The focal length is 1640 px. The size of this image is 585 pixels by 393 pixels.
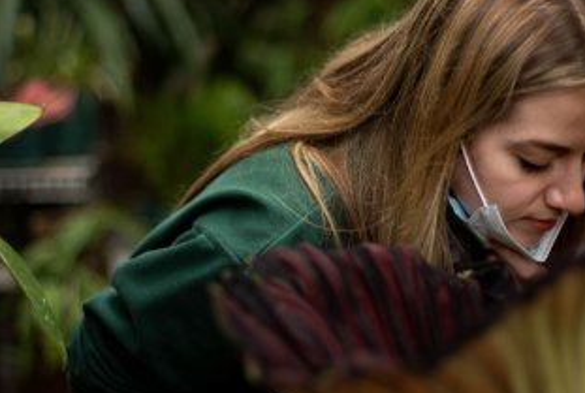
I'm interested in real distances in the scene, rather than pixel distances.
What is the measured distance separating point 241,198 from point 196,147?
2.34 m

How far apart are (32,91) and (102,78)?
44cm

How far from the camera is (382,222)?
4.08 feet

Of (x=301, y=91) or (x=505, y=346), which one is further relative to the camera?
(x=301, y=91)

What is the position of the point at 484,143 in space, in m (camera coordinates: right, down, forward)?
(0.14, -0.04, 1.22)

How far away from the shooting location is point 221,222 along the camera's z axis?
1221 millimetres

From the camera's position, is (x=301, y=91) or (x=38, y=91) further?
(x=38, y=91)

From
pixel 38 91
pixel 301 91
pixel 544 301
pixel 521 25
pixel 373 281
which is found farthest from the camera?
pixel 38 91

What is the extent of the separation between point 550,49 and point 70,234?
85.6 inches

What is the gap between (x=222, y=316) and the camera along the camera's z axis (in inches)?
28.2

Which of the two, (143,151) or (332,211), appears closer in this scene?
(332,211)

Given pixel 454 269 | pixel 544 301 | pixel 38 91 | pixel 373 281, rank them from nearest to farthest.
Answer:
1. pixel 544 301
2. pixel 373 281
3. pixel 454 269
4. pixel 38 91

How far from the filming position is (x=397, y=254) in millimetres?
792

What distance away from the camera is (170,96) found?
369cm

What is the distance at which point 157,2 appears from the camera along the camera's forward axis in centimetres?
340

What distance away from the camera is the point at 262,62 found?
3.67 meters

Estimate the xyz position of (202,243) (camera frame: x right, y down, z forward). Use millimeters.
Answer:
(-66, 34, 1206)

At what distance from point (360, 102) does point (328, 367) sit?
685mm

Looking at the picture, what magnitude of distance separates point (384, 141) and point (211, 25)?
2.37 meters

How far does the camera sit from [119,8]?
3.67 m

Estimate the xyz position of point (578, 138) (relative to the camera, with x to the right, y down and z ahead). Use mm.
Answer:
(207, -42, 1178)

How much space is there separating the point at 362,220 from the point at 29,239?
7.48 ft

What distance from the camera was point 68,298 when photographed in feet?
10.4
